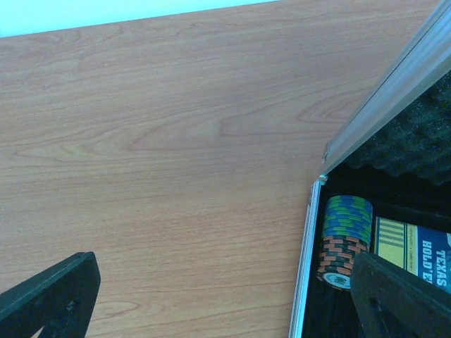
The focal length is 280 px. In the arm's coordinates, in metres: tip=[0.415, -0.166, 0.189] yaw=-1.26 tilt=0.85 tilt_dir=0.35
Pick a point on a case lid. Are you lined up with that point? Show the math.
Case lid: at (423, 61)
Going straight down, the gripper lands at: (232, 283)
Gap right in the image ~ 0.078 m
Gap up in the image ~ 0.076 m
Image right, in the arm's axes = (cos(yaw), sin(yaw)) = (cos(-1.26), sin(-1.26)) = (0.306, -0.952)
Image up, in the arm's axes = (-sin(yaw), cos(yaw)) = (0.952, 0.306)
Move = gap right * image right + gap up * image up = 0.078 * (0.306, -0.952) + 0.076 * (0.952, 0.306) = (0.096, -0.051) m
Target = tip + move = (0.415, -0.166) + (0.096, -0.051) = (0.511, -0.217) m
Length of the move = sqrt(0.096**2 + (-0.051)**2) = 0.109 m
Lined up (within 0.02 m)? 0.109 >= 0.02, so no
